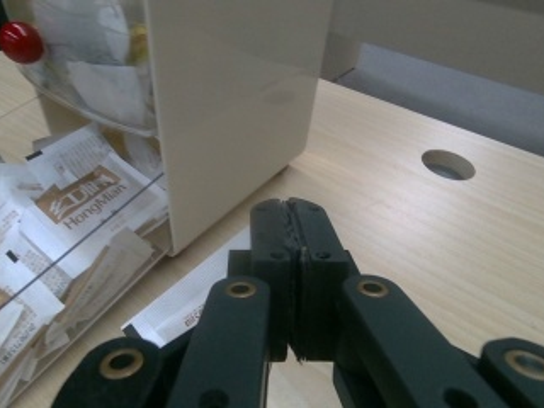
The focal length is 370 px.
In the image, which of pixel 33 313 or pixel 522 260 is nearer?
pixel 33 313

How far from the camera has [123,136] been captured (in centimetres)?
23.0

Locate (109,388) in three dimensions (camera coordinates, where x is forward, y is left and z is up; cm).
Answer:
(4.9, 2.2, -2.5)

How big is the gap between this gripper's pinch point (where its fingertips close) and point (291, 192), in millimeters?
196

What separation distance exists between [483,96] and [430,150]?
1.251 m

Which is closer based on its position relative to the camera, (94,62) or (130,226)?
(94,62)

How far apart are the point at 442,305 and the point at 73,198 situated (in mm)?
232

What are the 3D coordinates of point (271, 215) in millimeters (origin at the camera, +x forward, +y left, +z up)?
(104, 0, -3)

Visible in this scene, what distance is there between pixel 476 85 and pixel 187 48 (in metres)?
1.522

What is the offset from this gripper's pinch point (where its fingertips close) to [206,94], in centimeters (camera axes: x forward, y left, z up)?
(6.7, 3.4, 6.0)

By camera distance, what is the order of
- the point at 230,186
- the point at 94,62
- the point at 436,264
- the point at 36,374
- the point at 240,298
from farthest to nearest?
the point at 436,264 > the point at 230,186 > the point at 36,374 > the point at 94,62 > the point at 240,298

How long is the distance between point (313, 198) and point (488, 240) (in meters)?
0.136

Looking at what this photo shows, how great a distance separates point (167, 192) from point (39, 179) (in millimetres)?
88

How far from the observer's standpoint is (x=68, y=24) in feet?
0.483

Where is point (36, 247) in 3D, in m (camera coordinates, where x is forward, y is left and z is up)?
(0.178, 0.118, -0.022)

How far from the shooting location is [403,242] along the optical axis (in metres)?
0.281

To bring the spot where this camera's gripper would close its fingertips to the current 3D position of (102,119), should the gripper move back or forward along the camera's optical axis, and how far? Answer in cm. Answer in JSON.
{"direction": "forward", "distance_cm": 6.3}

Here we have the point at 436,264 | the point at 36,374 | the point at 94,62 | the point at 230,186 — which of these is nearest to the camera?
the point at 94,62

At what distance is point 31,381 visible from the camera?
17.3 centimetres

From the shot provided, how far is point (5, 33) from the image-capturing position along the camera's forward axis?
0.149 m

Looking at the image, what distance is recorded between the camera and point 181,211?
0.681ft

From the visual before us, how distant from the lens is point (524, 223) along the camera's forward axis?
310mm

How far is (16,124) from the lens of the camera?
34.2cm

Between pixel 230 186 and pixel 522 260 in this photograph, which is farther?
pixel 522 260

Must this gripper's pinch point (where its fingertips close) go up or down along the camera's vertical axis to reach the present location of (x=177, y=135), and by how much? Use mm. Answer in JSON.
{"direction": "up", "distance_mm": 40}

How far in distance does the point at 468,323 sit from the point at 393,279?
50mm

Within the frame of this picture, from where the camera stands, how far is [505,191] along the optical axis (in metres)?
0.339
